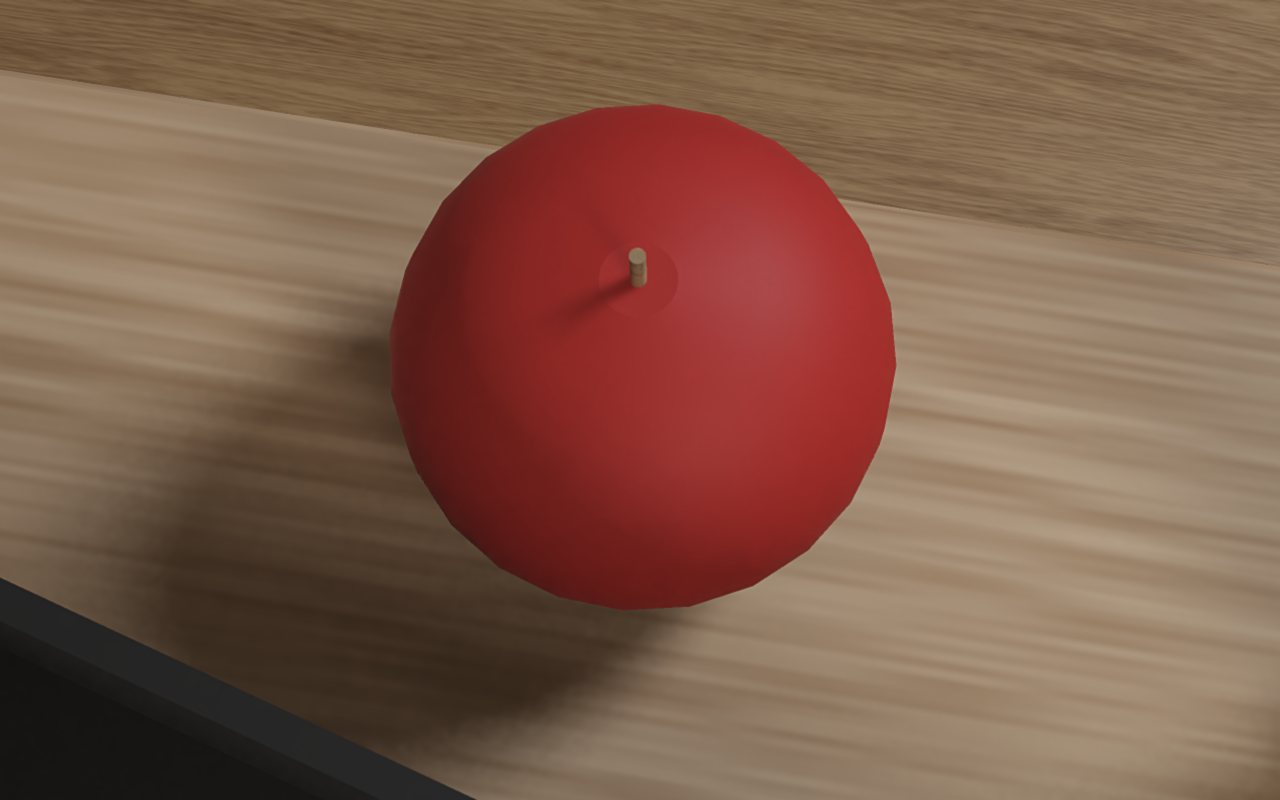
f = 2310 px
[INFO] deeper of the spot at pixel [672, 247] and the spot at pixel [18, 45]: The spot at pixel [18, 45].
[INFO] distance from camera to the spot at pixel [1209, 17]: 45.3 inches.
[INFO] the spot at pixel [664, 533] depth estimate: 14.0 inches.
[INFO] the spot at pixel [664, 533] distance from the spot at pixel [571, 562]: 0.7 inches.
